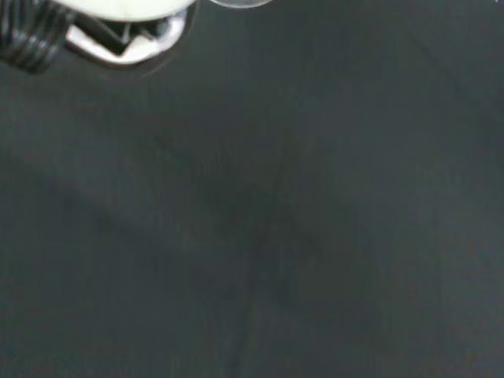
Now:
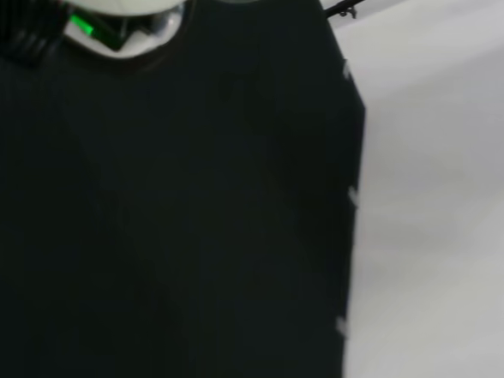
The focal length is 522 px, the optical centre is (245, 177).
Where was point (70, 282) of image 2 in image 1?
[260, 259]
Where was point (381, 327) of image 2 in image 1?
out of view
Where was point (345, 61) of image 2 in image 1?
out of view
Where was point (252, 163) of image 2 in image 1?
[409, 115]
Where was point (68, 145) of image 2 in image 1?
[226, 135]
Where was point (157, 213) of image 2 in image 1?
[323, 183]
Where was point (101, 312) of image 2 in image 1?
[295, 283]
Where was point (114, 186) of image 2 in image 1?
[276, 165]
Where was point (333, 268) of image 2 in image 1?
out of view
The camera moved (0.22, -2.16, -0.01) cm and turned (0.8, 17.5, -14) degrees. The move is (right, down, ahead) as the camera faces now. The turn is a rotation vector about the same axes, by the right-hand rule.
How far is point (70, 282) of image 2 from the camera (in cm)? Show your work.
Same point in image 1: (260, 259)
Lens distortion: small
With the camera's turn undone = (260, 259) rotated by (-0.8, -17.5, 14) degrees = (76, 251)
Shift in y = 251 - 282 = -31 px
Pixels from centre = 251 - 177 = 74 px
Depth = (focal length · move down - pixels from centre · move ahead) / shift = (522 · (-2.16) - 74 · (-0.01)) / (-31) = (-1127.52 - (-0.74)) / (-31) = -1126.78 / (-31) = 36.3 cm
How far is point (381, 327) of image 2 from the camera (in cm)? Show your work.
Same point in image 1: out of view, so can't triangulate
Depth ≈ 79.1 cm
